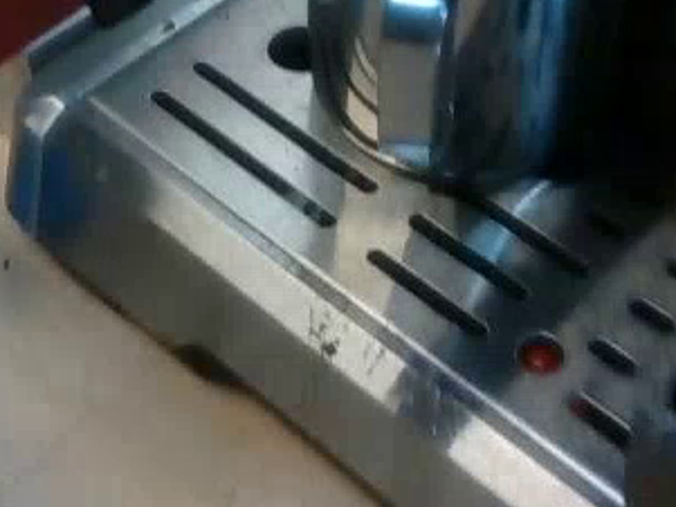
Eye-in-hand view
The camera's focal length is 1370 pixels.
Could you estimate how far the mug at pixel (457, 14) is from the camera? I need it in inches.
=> 12.5 inches
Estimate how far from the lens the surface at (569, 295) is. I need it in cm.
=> 33.3 centimetres
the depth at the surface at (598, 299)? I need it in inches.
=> 13.1 inches
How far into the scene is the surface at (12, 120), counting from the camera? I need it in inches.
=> 16.3 inches
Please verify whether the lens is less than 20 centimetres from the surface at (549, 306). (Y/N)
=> N
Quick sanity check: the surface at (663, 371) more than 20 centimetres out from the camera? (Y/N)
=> Y
